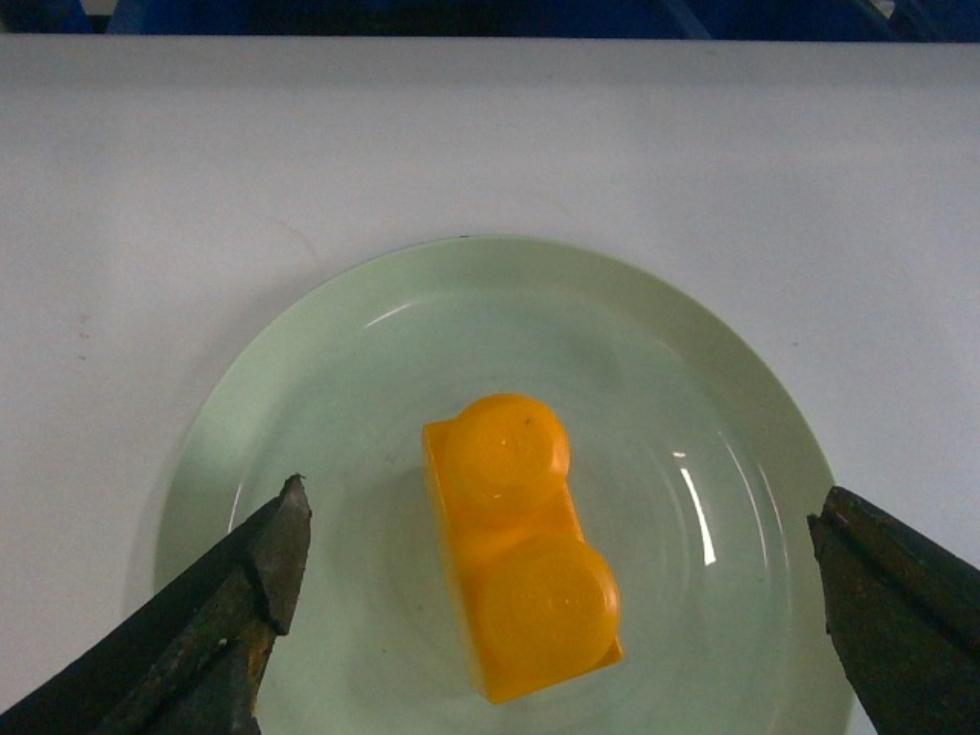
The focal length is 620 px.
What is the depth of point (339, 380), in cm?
18.6
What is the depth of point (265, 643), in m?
0.09
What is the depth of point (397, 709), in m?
0.16
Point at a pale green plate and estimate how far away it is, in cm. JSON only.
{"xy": [307, 382], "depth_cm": 18.3}
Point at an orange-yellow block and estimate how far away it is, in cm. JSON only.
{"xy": [521, 544], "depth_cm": 12.8}
